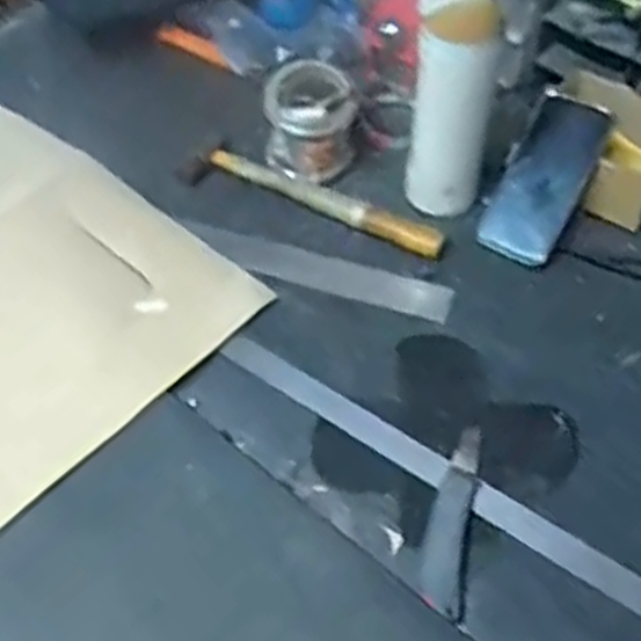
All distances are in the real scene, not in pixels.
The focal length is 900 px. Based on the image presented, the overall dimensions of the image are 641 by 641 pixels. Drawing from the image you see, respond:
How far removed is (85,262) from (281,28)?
1.398ft

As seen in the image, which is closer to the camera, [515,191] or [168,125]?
[515,191]

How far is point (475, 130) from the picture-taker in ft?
2.98

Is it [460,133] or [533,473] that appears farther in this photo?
[460,133]

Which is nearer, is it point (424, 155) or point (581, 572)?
point (581, 572)

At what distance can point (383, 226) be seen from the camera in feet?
3.09

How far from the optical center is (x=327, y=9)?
44.21 inches

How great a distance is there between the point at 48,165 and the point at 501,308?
1.662ft

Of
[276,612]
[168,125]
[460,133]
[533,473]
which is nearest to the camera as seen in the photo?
[276,612]

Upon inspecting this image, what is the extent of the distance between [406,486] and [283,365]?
0.16 m

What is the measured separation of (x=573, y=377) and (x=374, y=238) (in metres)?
0.25

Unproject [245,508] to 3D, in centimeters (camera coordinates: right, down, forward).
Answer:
(-6.3, 15.6, 74.9)

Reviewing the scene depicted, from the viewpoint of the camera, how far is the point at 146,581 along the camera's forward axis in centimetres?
69.3

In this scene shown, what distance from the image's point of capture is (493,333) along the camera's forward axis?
0.88 meters

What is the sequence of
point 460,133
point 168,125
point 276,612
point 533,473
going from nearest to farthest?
point 276,612 → point 533,473 → point 460,133 → point 168,125

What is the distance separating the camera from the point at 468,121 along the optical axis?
899 mm

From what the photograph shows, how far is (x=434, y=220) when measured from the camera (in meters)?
0.97

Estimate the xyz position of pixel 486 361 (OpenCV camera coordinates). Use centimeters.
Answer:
(15.8, 3.9, 86.4)

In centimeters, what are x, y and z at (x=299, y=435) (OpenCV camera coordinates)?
(-1.9, 10.3, 81.0)

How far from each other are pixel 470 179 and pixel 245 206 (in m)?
0.24

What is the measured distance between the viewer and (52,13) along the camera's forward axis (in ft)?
3.72

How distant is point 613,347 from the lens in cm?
87.5

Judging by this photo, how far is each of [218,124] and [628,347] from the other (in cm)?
51.8
